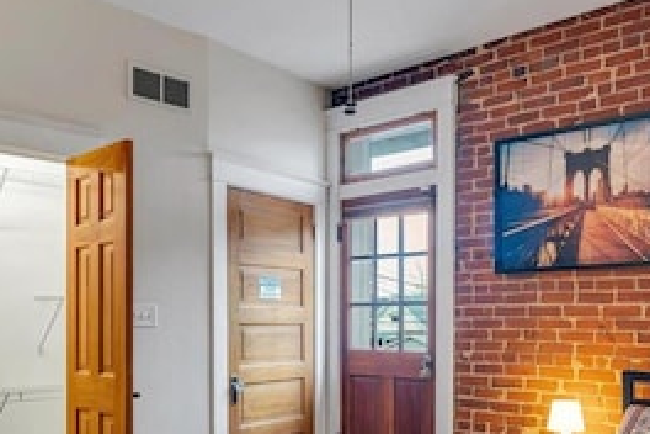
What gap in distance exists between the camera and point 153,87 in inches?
171

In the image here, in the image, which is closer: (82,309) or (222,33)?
(82,309)

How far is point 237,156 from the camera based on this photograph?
15.4 ft

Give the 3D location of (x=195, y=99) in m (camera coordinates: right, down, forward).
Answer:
(-0.73, -0.64, 4.54)

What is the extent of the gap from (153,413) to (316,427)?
1.34m

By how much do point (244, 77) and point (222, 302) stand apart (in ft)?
4.60

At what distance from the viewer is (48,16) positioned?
157 inches

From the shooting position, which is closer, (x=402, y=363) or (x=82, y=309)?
(x=82, y=309)

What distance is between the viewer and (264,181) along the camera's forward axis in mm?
4858

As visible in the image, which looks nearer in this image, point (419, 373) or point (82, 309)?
point (82, 309)

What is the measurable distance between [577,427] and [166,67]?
2975 millimetres

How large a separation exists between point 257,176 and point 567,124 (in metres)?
1.91

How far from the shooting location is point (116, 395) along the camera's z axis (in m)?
3.33

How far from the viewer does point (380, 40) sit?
455 cm

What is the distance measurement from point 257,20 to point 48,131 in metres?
1.27

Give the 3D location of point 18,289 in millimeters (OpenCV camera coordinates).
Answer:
(-1764, 448, 4448)

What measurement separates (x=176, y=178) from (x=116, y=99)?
1.67 feet

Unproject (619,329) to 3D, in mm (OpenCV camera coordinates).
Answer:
(1528, 581, 3677)

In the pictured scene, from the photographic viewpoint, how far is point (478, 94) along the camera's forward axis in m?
4.55

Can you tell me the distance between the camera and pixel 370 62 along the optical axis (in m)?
4.91

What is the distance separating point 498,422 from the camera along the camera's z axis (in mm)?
4121
